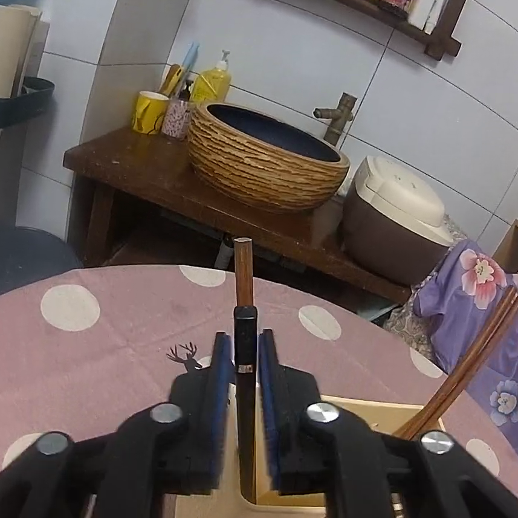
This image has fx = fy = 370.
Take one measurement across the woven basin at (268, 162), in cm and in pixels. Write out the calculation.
True size ≈ 35.3 cm
Opposite edges: (186, 128), (333, 194)
Size in pixels = sqrt((333 - 186)^2 + (194 - 128)^2) = 161 px
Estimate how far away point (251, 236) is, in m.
0.721
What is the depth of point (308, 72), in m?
0.985
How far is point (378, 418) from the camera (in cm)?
20.6
